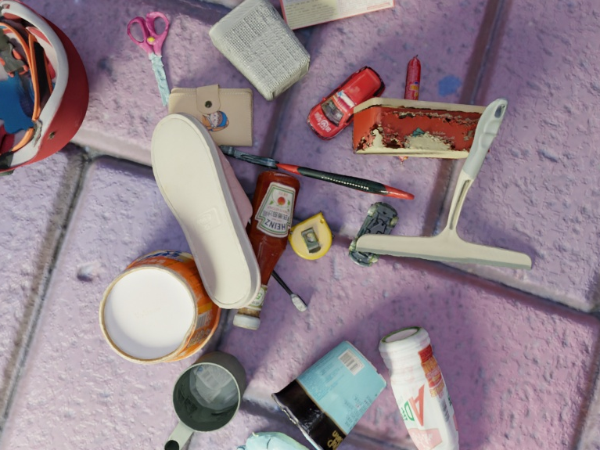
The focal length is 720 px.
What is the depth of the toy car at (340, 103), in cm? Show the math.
Opposite edges: (312, 131), (378, 74)
True size ~ 11.9 cm
Apparent size = sqrt((378 - 312)**2 + (131 - 74)**2) = 87 px
Distance = focal length * true size / apparent size = 720 * 11.9 / 87 = 98.5 cm
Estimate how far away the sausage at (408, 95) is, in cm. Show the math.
Opposite edges: (415, 55), (405, 159)
True size ~ 14.3 cm
Apparent size = sqrt((415 - 405)**2 + (159 - 55)**2) = 104 px
Distance = focal length * true size / apparent size = 720 * 14.3 / 104 = 99.0 cm
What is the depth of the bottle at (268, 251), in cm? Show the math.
Opposite edges: (280, 171), (251, 330)
True size ~ 21.1 cm
Apparent size = sqrt((280 - 251)**2 + (330 - 171)**2) = 162 px
Distance = focal length * true size / apparent size = 720 * 21.1 / 162 = 93.8 cm
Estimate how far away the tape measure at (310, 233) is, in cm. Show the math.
Opposite edges: (291, 248), (330, 228)
True size ~ 5.8 cm
Apparent size = sqrt((330 - 291)**2 + (248 - 228)**2) = 44 px
Distance = focal length * true size / apparent size = 720 * 5.8 / 44 = 94.9 cm
